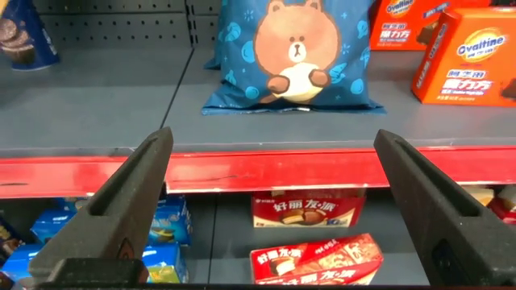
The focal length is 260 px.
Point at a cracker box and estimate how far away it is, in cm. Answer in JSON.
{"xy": [337, 261], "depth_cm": 48.8}
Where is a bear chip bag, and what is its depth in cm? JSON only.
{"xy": [296, 51], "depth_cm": 26.5}
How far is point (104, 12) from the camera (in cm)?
48.4
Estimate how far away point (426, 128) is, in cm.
28.1
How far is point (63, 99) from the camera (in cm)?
34.8
